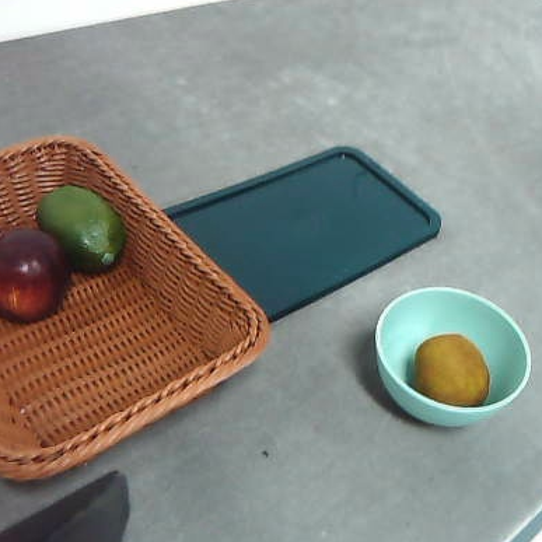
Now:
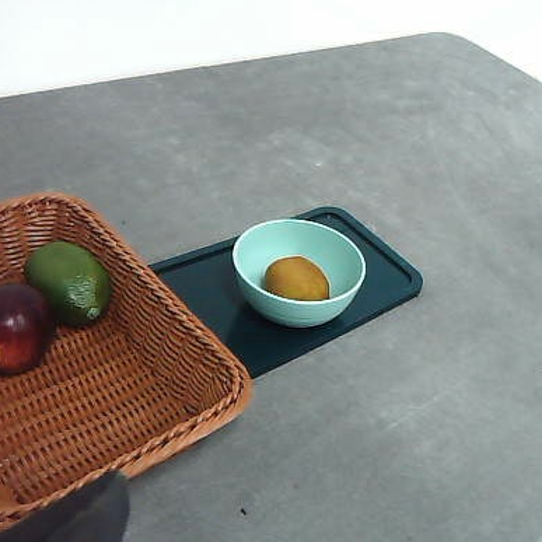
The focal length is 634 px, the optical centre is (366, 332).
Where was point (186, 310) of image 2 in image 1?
[201, 253]
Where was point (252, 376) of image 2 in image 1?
[271, 319]
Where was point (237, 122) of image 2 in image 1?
[246, 60]
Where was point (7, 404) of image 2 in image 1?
[27, 350]
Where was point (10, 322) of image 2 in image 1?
[25, 269]
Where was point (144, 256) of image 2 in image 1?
[157, 200]
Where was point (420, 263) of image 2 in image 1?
[439, 203]
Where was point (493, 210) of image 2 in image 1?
[514, 147]
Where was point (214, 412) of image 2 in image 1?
[233, 355]
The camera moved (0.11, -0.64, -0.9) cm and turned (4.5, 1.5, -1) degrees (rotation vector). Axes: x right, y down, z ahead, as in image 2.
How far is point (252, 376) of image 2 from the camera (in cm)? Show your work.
Match in image 1: (271, 319)
Lens distortion: small
Without the rotation = (271, 319) rotated by (-4.5, -1.5, 1) degrees = (254, 367)
Shift in y = 367 - 376 = -9 px, too small to triangulate
Depth ≈ 54.4 cm
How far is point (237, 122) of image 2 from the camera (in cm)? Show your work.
Match in image 1: (246, 60)
Lens distortion: small
Without the rotation = (246, 60) rotated by (-4.5, -1.5, 1) degrees = (237, 114)
Shift in y = 114 - 122 = -8 px, too small to triangulate
Depth ≈ 84.5 cm
